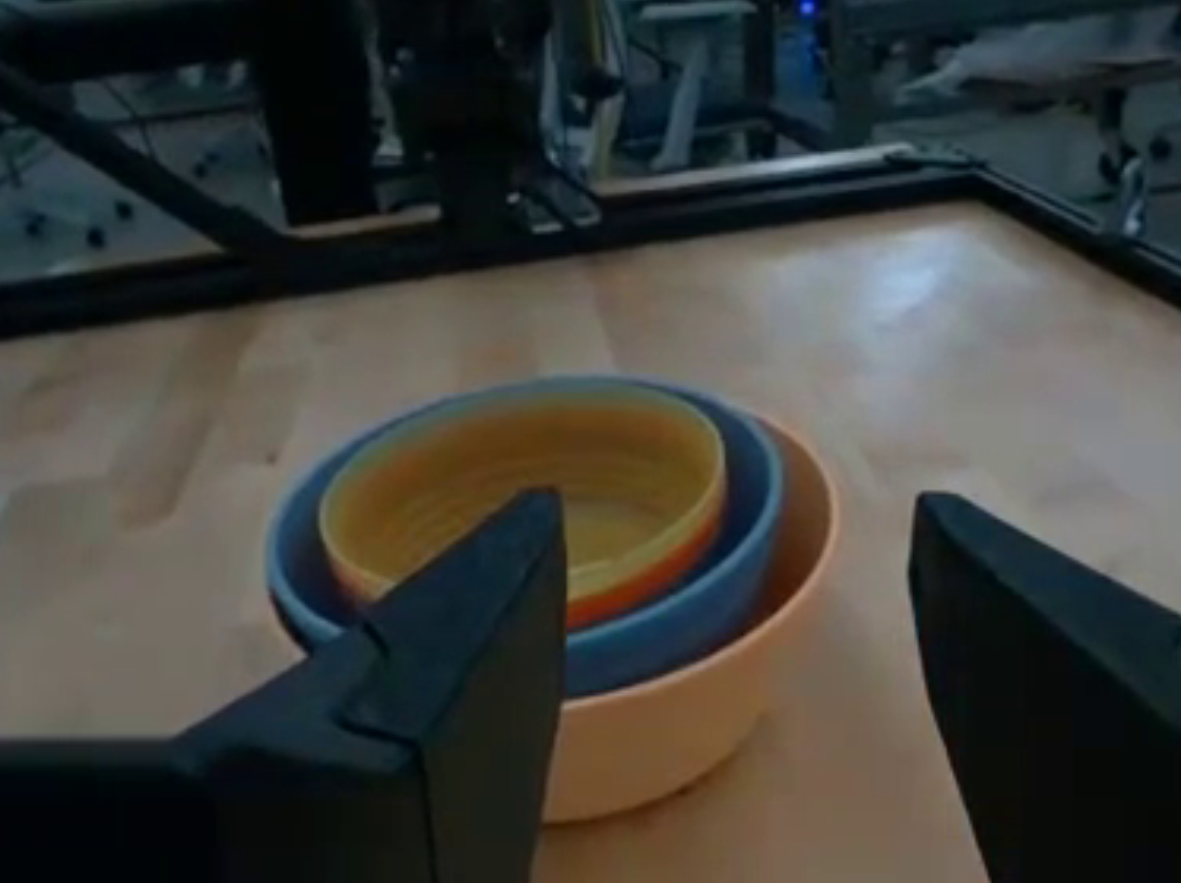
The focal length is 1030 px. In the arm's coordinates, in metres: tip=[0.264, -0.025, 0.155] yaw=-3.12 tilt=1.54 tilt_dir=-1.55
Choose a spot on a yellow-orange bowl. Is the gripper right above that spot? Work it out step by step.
Yellow-orange bowl: pixel (612, 473)
Spot straight below the gripper: below the image
Error right in the image: about -0.024 m
Error up in the image: about 0.210 m
Image right, in the arm's axes = (cos(yaw), sin(yaw)) = (cos(-3.12), sin(-3.12)) = (-1.000, -0.022)
Image up, in the arm's axes = (-sin(yaw), cos(yaw)) = (0.022, -1.000)
Move = error right * image right + error up * image up = -0.024 * (-1.000, -0.022) + 0.210 * (0.022, -1.000) = (0.029, -0.209) m
Target = tip + move = (0.264, -0.025) + (0.029, -0.209) = (0.293, -0.234) m
Length of the move = sqrt(0.029^2 + (-0.209)^2) = 0.211 m
Lined up (within 0.02 m)? 0.211 >= 0.02, so no
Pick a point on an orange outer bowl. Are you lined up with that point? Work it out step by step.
Orange outer bowl: pixel (783, 615)
Spot straight below the gripper: below the image
Error right in the image: about 0.020 m
Error up in the image: about 0.118 m
Image right, in the arm's axes = (cos(yaw), sin(yaw)) = (cos(-3.12), sin(-3.12)) = (-1.000, -0.022)
Image up, in the arm's axes = (-sin(yaw), cos(yaw)) = (0.022, -1.000)
Move = error right * image right + error up * image up = 0.020 * (-1.000, -0.022) + 0.118 * (0.022, -1.000) = (-0.017, -0.118) m
Target = tip + move = (0.264, -0.025) + (-0.017, -0.118) = (0.247, -0.143) m
Length of the move = sqrt((-0.017)^2 + (-0.118)^2) = 0.119 m
Lined up (within 0.02 m)? 0.119 >= 0.02, so no
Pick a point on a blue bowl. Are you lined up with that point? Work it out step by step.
Blue bowl: pixel (698, 615)
Spot straight below the gripper: below the image
Error right in the image: about -0.002 m
Error up in the image: about 0.112 m
Image right, in the arm's axes = (cos(yaw), sin(yaw)) = (cos(-3.12), sin(-3.12)) = (-1.000, -0.022)
Image up, in the arm's axes = (-sin(yaw), cos(yaw)) = (0.022, -1.000)
Move = error right * image right + error up * image up = -0.002 * (-1.000, -0.022) + 0.112 * (0.022, -1.000) = (0.004, -0.112) m
Target = tip + move = (0.264, -0.025) + (0.004, -0.112) = (0.268, -0.137) m
Length of the move = sqrt(0.004^2 + (-0.112)^2) = 0.112 m
Lined up (within 0.02 m)? 0.112 >= 0.02, so no
